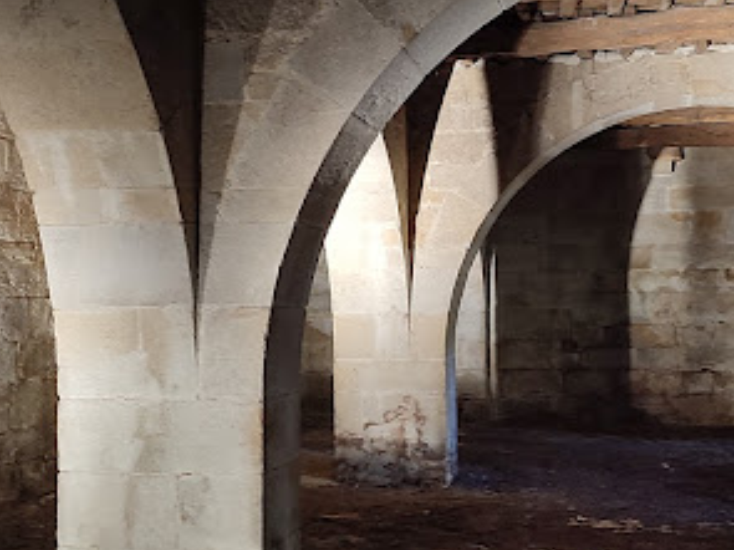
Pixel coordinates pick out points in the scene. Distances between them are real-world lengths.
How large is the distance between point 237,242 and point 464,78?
3.65m

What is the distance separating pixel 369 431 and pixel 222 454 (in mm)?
3329

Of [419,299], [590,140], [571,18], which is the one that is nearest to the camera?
[571,18]

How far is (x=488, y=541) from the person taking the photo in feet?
16.0

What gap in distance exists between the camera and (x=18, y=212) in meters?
5.80

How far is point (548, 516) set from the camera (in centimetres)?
546

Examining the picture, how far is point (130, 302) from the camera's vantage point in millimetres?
3347

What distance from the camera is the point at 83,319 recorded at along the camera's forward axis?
3393mm

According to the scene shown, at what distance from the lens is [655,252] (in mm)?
9564

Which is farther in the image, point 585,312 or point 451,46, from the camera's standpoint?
point 585,312

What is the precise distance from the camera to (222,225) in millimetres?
3270

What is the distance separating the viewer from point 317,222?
3408 millimetres

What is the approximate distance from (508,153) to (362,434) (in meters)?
1.98

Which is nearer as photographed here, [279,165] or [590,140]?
[279,165]

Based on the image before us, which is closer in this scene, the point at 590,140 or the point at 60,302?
the point at 60,302

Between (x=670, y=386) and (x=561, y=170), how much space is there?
2.22 metres

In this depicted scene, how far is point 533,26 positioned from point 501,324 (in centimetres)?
457

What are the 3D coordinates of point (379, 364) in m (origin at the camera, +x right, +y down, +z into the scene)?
(0.08, 0.56, 6.57)

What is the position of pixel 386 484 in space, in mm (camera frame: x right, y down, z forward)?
(125, 1284, 6452)

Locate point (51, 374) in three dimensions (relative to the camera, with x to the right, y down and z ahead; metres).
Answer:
(-1.79, 0.56, 6.01)

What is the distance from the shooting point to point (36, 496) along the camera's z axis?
5834 millimetres

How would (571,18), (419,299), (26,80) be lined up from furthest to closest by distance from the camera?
(419,299)
(571,18)
(26,80)

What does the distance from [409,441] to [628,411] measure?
379cm
